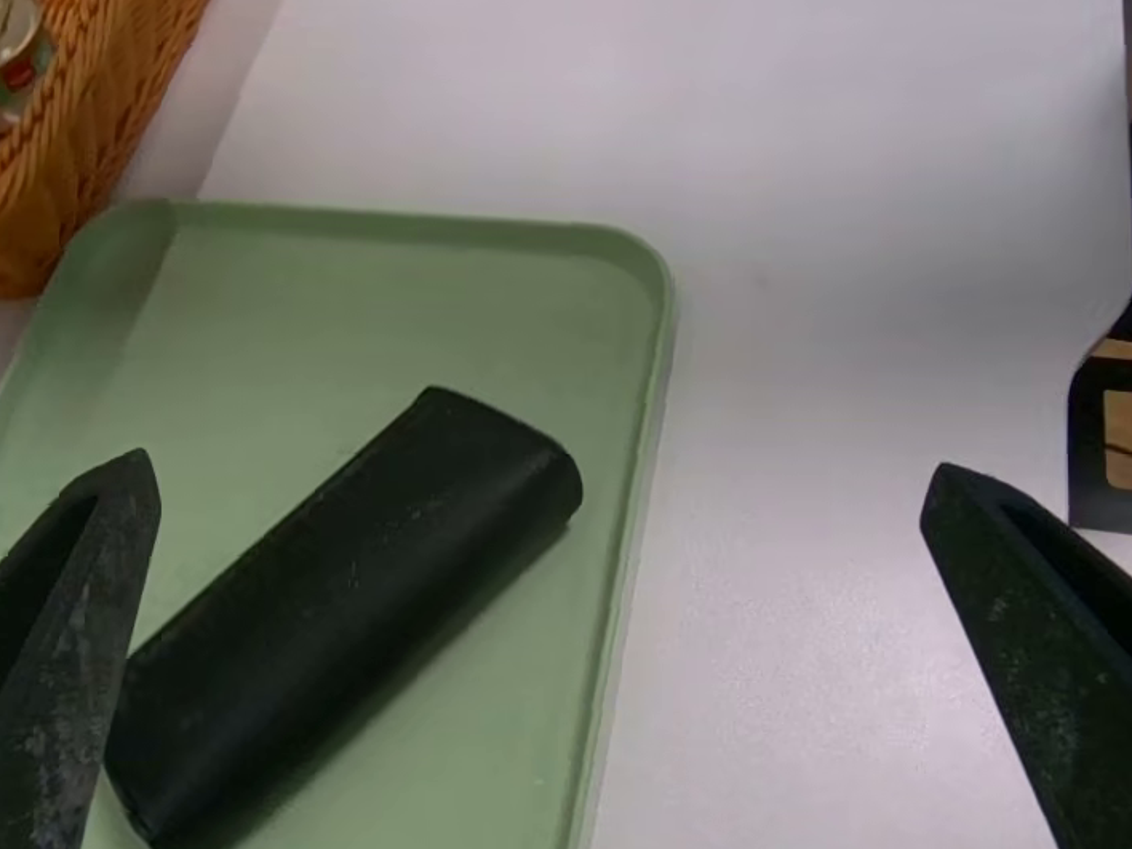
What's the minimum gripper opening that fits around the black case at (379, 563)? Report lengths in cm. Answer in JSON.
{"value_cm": 6.5}
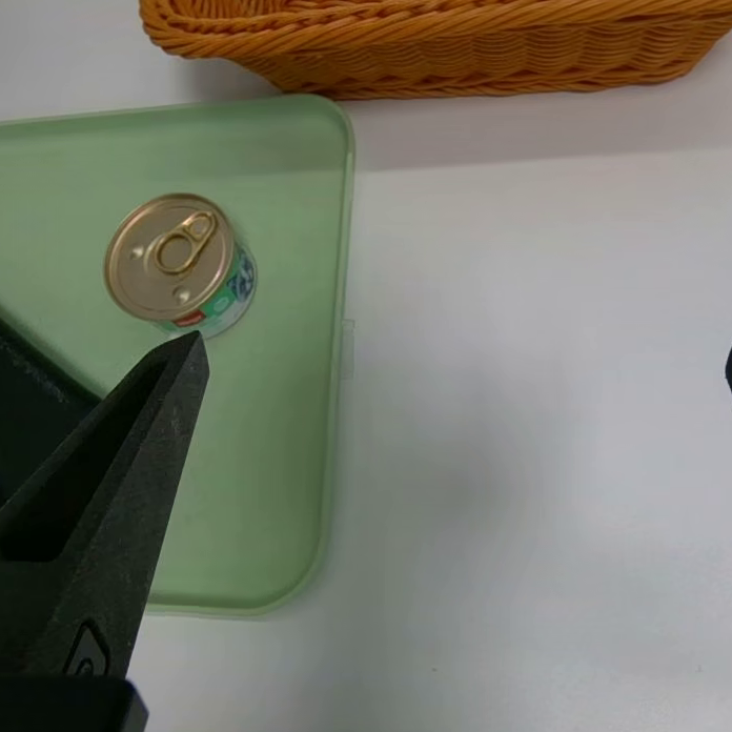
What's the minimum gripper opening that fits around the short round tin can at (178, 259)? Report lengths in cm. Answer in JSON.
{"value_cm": 7.2}
